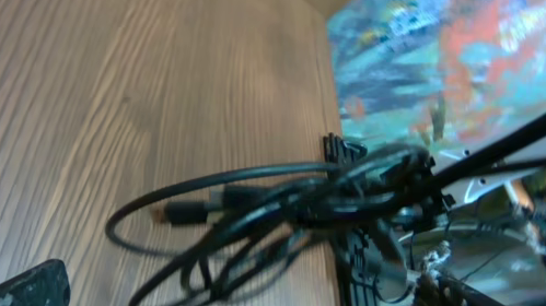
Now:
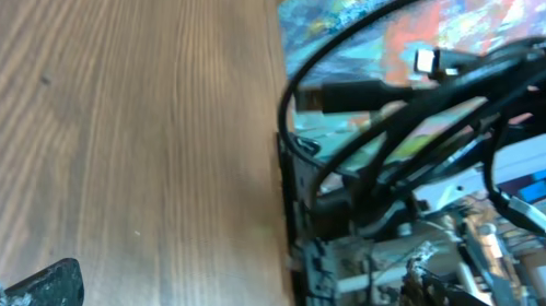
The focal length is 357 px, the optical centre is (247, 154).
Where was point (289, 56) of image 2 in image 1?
[342, 66]
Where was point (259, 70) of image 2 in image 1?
[307, 81]
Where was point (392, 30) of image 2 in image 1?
[446, 33]
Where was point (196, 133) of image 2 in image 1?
[246, 138]
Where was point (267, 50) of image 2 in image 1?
[315, 63]
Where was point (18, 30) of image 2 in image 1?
[107, 62]
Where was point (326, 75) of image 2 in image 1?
[381, 83]
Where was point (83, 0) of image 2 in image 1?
[154, 35]
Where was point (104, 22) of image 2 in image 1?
[170, 51]
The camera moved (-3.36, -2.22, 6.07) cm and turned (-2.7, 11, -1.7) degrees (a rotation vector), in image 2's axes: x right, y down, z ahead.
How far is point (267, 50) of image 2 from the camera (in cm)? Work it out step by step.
In image 1: (315, 63)
Lens distortion: small
With the camera's turn undone = (315, 63) rotated by (2.7, -11, 1.7) degrees = (249, 48)
Shift in x = 249 − 267 = -18 px
Pixels from centre = 249 − 247 = 2 px
Depth = (focal length × move right − pixels from centre × move ahead) ÷ shift = (357 × (-3.36) − 2 × 6.07) ÷ (-18) = (-1199.52 − 12.14) ÷ (-18) = -1211.66 ÷ (-18) = 67.3 cm
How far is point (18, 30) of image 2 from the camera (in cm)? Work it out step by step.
In image 1: (107, 62)
Lens distortion: small
With the camera's turn undone = (107, 62) rotated by (2.7, -11, 1.7) degrees = (21, 28)
Shift in x = 21 − 18 = 3 px, too small to triangulate
Depth ≈ 30.2 cm
